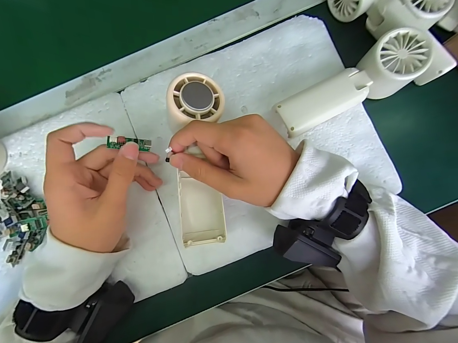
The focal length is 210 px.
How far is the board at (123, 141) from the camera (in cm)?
20.8
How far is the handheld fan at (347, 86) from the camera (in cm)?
23.1
